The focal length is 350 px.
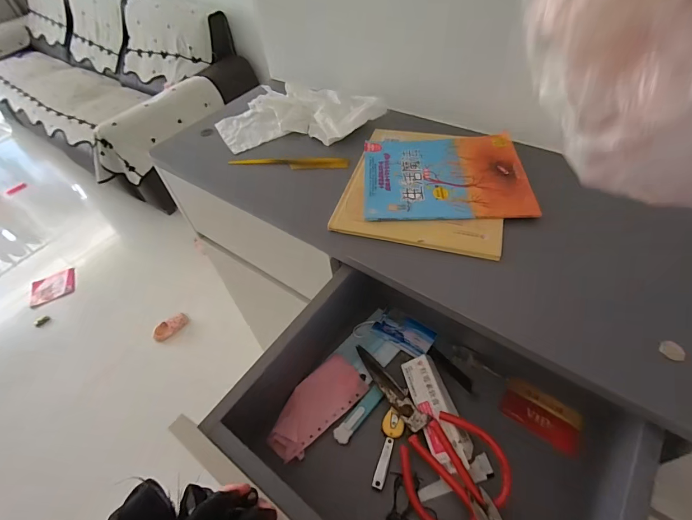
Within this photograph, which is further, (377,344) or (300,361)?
(377,344)

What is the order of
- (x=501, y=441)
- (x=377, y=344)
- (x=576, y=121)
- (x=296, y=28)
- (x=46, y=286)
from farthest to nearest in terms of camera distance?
(x=46, y=286)
(x=296, y=28)
(x=377, y=344)
(x=501, y=441)
(x=576, y=121)

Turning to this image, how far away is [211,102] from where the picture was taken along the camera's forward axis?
1.984 m

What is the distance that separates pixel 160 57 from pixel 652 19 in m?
2.688

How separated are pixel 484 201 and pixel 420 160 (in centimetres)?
12.4

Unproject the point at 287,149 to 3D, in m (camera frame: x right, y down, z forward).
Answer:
(-0.103, -0.193, 0.624)

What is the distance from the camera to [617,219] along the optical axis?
1.308 feet

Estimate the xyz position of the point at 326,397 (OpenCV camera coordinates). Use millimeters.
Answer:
(-26, 179, 465)

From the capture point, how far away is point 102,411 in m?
1.749

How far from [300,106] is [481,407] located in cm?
59.7

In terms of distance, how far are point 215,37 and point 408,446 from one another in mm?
2407

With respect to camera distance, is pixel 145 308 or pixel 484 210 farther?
pixel 145 308

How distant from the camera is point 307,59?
0.787m

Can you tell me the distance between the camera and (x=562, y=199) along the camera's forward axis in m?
0.449

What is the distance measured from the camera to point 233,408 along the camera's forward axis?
1.222 feet

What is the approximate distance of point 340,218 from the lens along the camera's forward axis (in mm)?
481

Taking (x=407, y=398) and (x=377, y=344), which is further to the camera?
(x=377, y=344)

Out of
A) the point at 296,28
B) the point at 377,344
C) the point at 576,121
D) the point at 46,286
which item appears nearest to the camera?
the point at 576,121

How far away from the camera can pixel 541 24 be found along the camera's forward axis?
9.81 inches

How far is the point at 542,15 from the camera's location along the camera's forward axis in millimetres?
247

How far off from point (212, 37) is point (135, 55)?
632 mm

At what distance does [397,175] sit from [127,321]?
1.851 metres

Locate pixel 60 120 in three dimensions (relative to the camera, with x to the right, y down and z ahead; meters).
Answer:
(-1.747, -0.852, 2.173)
